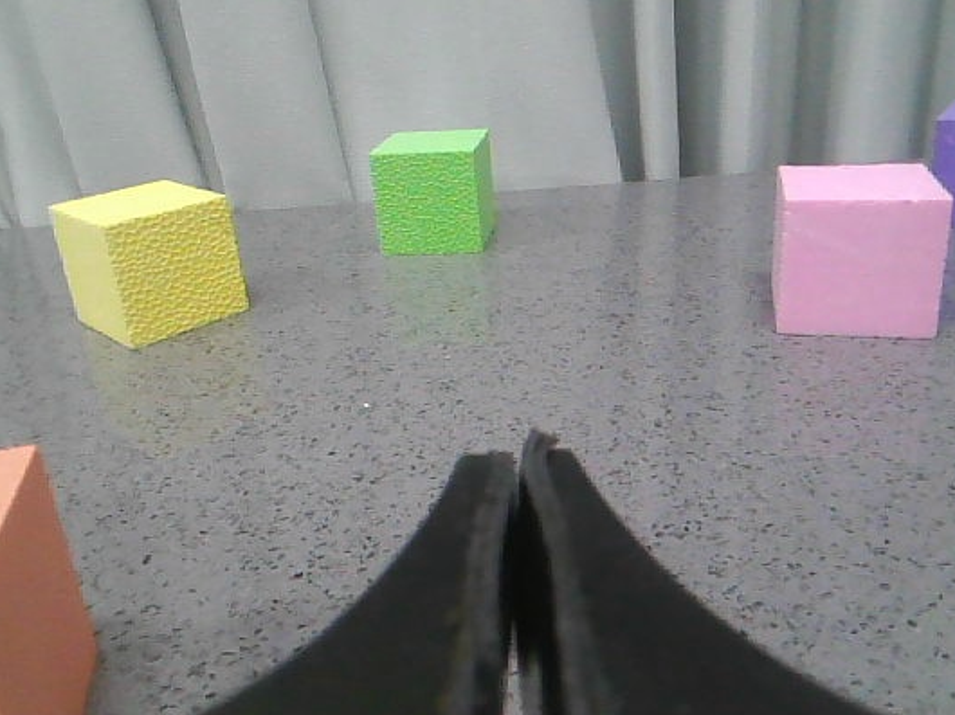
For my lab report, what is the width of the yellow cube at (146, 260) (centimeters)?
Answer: Looks like 8.7 cm.
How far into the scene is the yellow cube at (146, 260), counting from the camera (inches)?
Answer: It's about 15.8 in away.
